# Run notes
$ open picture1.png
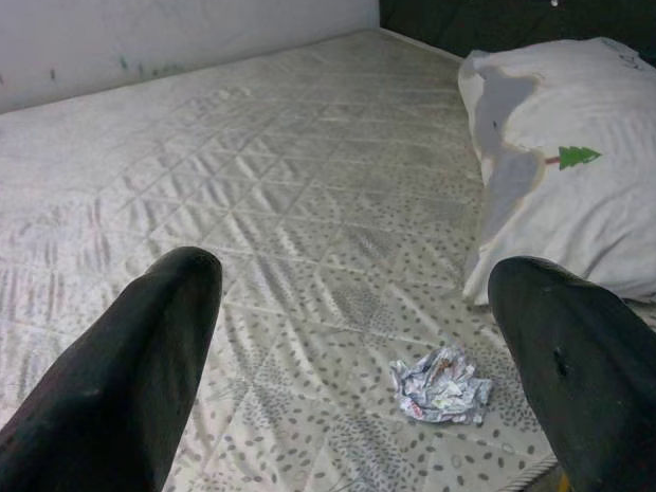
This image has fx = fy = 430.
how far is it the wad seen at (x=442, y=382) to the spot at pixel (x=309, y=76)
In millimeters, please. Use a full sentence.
The distance from the wad seen at (x=442, y=382) to the spot at pixel (x=309, y=76) is 957 mm.
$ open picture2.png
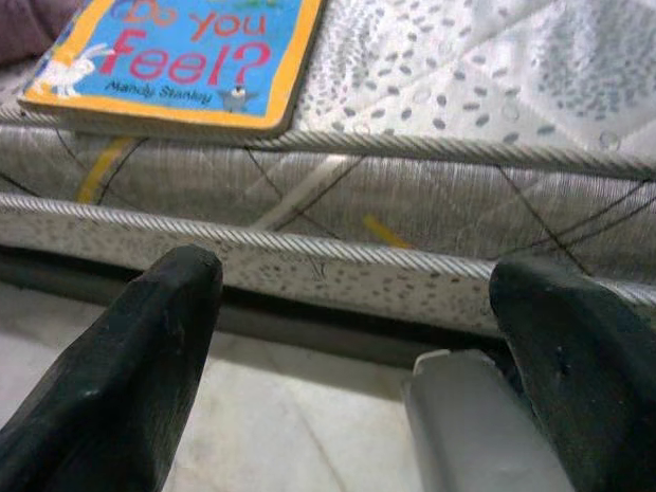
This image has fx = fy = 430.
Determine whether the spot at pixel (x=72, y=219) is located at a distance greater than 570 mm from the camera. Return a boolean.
False
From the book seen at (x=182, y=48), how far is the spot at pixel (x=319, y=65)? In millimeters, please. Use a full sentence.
distance from the book seen at (x=182, y=48) to the spot at pixel (x=319, y=65) is roughly 90 mm
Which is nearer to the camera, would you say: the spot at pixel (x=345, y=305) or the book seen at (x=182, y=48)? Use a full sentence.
Out of the spot at pixel (x=345, y=305) and the book seen at (x=182, y=48), closest to the camera is the book seen at (x=182, y=48).
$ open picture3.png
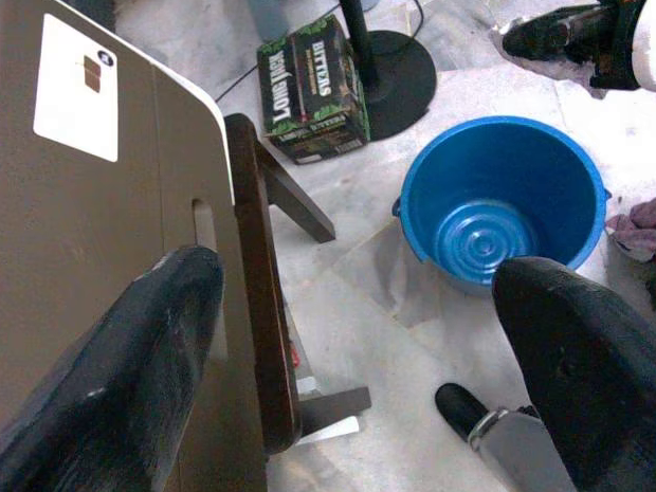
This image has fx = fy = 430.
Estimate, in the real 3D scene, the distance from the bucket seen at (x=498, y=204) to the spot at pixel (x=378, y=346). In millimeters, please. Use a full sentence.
Taking depth into account, the bucket seen at (x=498, y=204) and the spot at pixel (x=378, y=346) are 349 mm apart.
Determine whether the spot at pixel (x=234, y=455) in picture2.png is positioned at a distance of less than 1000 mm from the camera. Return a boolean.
True
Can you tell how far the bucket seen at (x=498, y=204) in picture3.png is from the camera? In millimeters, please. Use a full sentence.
The depth of the bucket seen at (x=498, y=204) in picture3.png is 801 mm.
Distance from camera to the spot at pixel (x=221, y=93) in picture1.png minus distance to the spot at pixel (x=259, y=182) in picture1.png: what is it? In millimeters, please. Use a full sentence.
Relative to the camera, the spot at pixel (x=221, y=93) in picture1.png is deeper than the spot at pixel (x=259, y=182) in picture1.png by 340 mm.
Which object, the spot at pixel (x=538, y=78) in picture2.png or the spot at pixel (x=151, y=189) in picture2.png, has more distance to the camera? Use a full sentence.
Out of the spot at pixel (x=538, y=78) in picture2.png and the spot at pixel (x=151, y=189) in picture2.png, the one further from the camera is the spot at pixel (x=151, y=189) in picture2.png.
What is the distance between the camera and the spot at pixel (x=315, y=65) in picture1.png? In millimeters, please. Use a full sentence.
Seen from the camera, the spot at pixel (x=315, y=65) in picture1.png lies at a depth of 1219 mm.
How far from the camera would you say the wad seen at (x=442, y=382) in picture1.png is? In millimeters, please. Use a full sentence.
Seen from the camera, the wad seen at (x=442, y=382) in picture1.png lies at a depth of 414 mm.
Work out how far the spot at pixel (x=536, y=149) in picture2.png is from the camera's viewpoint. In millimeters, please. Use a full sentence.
The spot at pixel (x=536, y=149) in picture2.png lies at roughly 205 mm from the camera.
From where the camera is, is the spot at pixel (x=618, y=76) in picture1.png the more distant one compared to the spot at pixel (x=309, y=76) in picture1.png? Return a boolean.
False
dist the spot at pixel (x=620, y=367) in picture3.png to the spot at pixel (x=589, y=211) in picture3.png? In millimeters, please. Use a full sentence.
The actual distance between the spot at pixel (x=620, y=367) in picture3.png and the spot at pixel (x=589, y=211) in picture3.png is close to 597 mm.
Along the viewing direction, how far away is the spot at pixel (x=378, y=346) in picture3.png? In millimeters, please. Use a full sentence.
The range from the camera to the spot at pixel (x=378, y=346) in picture3.png is 803 mm.
